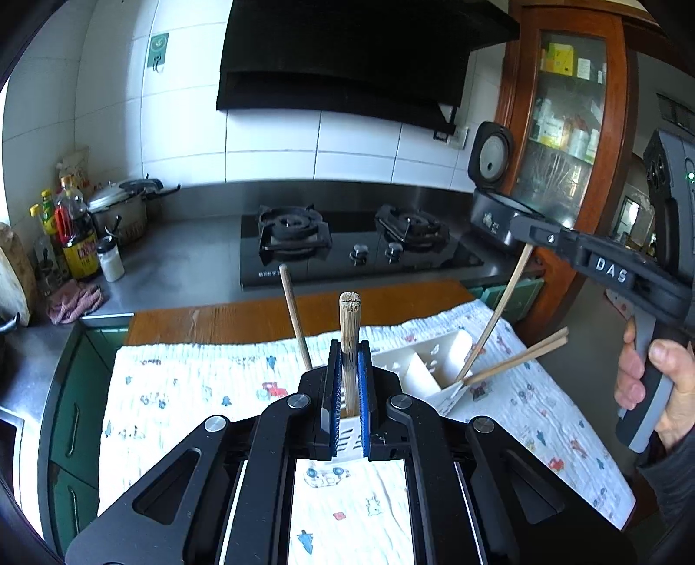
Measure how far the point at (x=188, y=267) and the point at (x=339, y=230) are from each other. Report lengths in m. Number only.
0.486
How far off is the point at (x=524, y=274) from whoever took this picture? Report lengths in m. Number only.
0.859
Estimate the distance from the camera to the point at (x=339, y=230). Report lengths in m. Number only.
0.872
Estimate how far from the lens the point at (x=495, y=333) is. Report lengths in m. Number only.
0.516
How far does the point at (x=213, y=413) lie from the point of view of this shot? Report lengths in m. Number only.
0.303
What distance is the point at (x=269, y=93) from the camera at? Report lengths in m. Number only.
0.665
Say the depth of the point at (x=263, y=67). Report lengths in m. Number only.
0.579
